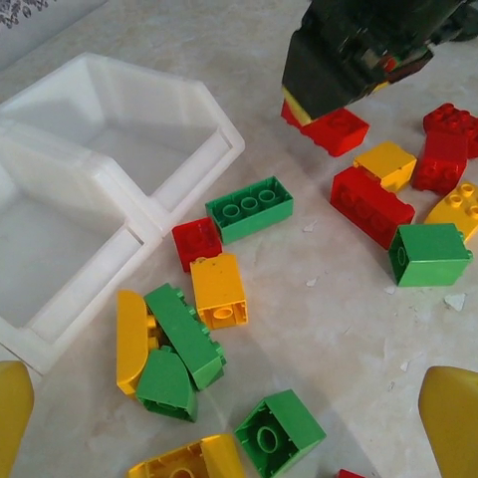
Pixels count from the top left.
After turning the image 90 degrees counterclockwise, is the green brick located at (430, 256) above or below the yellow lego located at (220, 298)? Above.
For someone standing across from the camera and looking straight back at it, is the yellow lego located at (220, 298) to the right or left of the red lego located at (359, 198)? Right.
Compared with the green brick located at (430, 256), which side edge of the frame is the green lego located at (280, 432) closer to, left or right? Left.
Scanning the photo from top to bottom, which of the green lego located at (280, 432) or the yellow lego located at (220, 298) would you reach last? The green lego.
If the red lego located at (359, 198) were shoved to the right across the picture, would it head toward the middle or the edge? The edge.
